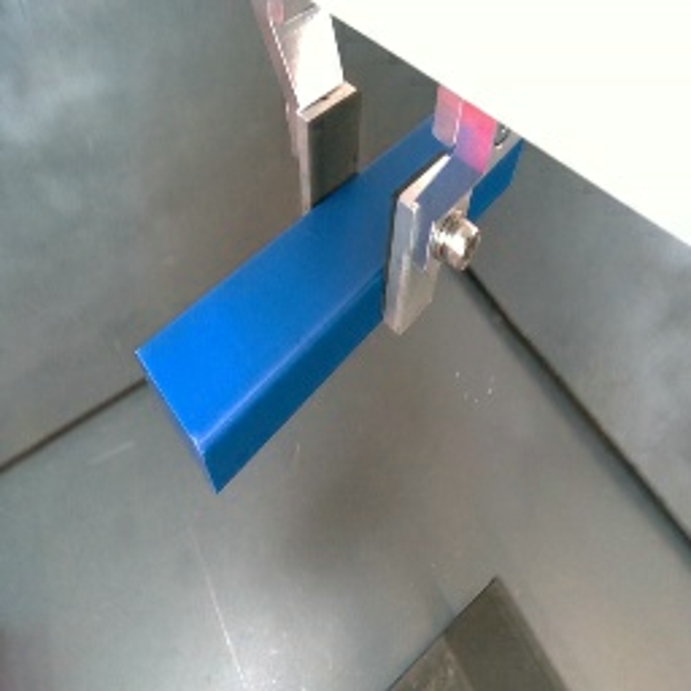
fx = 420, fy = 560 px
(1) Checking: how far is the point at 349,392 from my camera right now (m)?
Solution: 0.301 m
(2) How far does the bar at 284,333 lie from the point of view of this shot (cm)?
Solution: 12.3 cm
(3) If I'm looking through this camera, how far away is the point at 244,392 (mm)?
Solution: 112 mm
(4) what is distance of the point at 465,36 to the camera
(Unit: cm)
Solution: 7.2 cm
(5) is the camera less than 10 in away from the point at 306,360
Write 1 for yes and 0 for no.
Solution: 1
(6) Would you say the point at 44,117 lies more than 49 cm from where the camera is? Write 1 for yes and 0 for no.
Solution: 0
